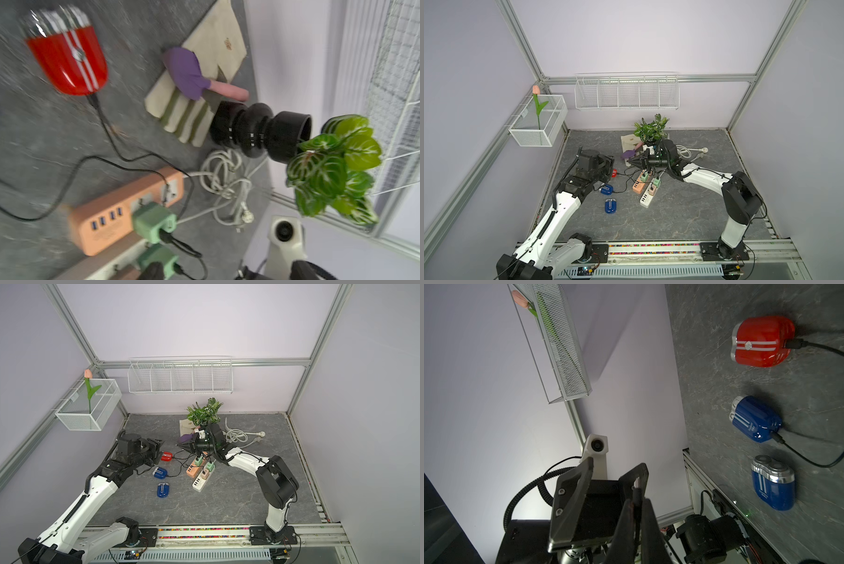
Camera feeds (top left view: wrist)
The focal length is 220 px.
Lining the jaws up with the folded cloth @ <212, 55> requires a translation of 1.8 centimetres left and 5.9 centimetres up.
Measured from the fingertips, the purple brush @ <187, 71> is 30.6 centimetres away.
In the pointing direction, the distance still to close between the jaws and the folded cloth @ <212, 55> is 35.0 centimetres.
